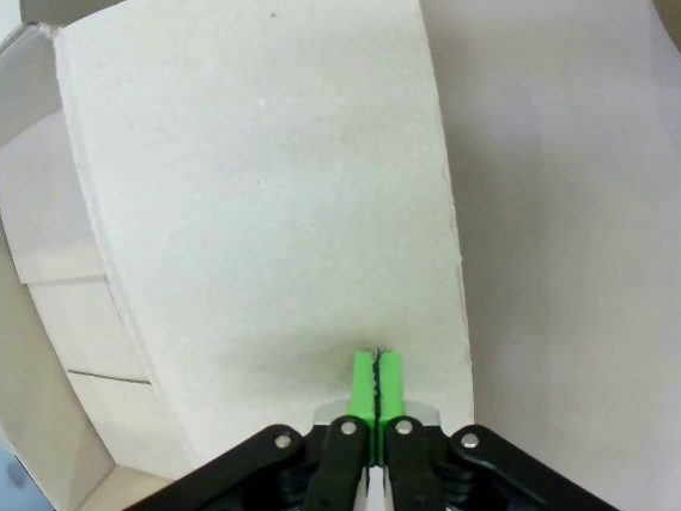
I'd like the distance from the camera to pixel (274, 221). 0.119 m.
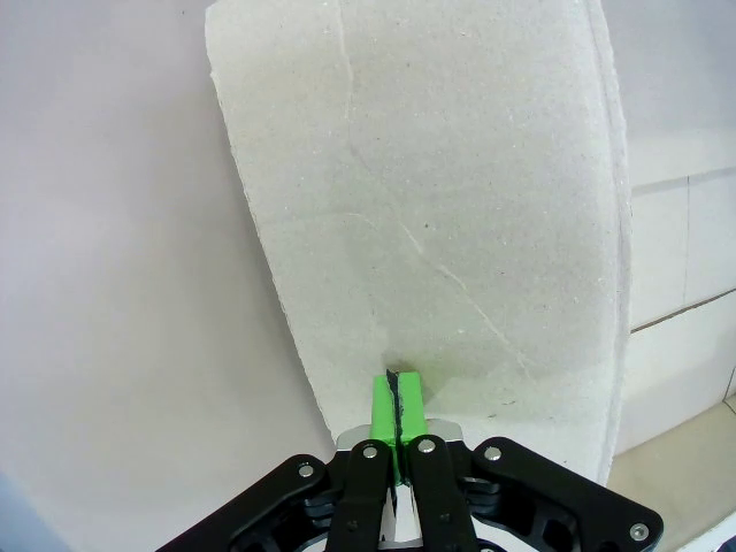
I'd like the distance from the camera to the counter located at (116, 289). 0.200 m.
